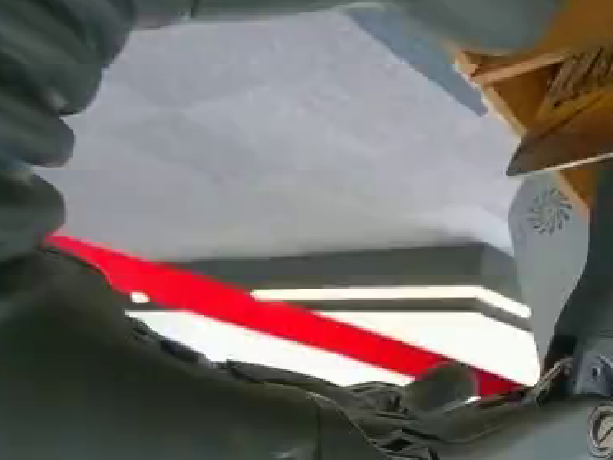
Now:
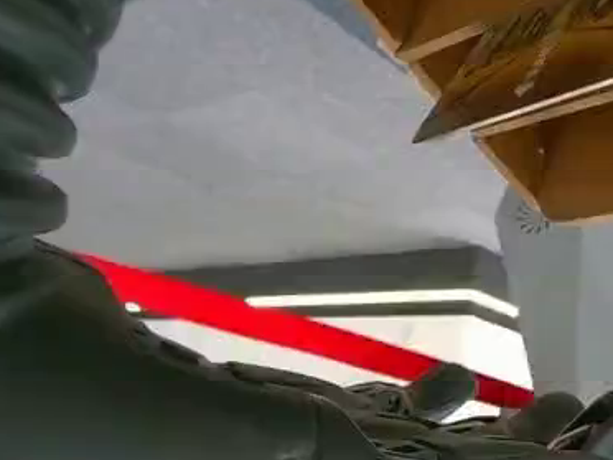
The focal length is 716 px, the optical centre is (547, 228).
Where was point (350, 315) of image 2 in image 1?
[354, 310]
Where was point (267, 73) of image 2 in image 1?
[281, 68]
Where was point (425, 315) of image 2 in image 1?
[430, 311]
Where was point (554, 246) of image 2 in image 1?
[564, 245]
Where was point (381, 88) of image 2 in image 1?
[393, 86]
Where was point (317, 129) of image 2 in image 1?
[328, 124]
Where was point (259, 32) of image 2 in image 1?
[274, 27]
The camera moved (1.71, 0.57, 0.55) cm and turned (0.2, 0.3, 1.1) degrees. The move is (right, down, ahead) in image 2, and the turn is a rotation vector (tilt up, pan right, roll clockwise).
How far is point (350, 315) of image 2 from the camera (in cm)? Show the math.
Match in image 1: (354, 310)
Lens distortion: small
Corrected for the turn = (354, 310) rotated by (-0.2, -0.3, -1.1) degrees = (352, 316)
Disparity in x = 352 - 350 = 2 px, too small to triangulate
Depth by eye ≈ 384.3 cm
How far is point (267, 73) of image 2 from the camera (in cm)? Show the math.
Match in image 1: (281, 68)
Lens distortion: small
Corrected for the turn = (281, 68) rotated by (-0.2, -0.3, -1.1) degrees = (274, 75)
Disparity in x = 274 - 267 = 7 px, too small to triangulate
Depth by eye ≈ 211.0 cm
